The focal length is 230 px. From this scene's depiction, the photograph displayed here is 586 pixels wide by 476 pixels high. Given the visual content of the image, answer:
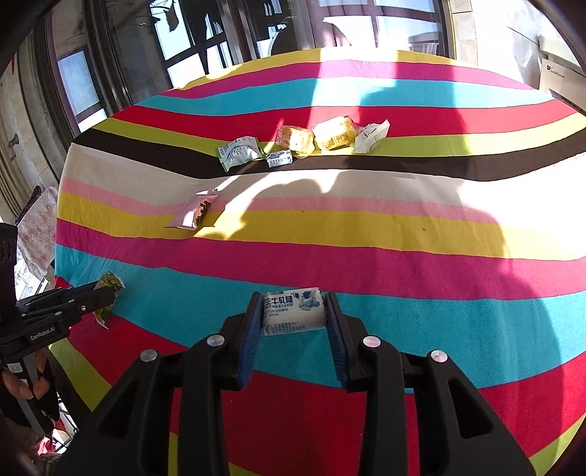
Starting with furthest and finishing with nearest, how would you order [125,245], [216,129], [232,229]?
[216,129] > [125,245] > [232,229]

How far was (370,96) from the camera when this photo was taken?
30.6cm

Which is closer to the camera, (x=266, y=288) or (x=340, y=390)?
(x=340, y=390)

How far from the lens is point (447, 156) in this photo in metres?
0.244

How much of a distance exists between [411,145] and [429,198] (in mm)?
119

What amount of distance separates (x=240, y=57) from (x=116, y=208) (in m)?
0.453

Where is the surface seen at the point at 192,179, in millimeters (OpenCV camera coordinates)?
(-164, -102, 326)

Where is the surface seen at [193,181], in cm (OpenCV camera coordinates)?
(-16.0, -9.8, 32.5)

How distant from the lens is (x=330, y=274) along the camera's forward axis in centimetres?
16.5

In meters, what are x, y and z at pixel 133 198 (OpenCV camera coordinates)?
(-0.260, -0.072, 0.291)

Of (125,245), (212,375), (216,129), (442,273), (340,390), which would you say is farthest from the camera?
(216,129)

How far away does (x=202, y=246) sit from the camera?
0.214 m

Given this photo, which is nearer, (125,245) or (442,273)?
(442,273)

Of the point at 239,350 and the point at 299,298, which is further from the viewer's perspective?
the point at 299,298

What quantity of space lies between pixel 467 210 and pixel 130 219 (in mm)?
452

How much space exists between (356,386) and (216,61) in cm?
215.8

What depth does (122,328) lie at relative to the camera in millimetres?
158

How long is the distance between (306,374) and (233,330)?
0.196 feet

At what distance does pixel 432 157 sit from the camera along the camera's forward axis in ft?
0.832

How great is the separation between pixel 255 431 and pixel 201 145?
39.4 cm

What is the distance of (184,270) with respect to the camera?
196 millimetres

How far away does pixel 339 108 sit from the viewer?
1.061 ft

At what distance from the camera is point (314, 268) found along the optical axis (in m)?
0.172
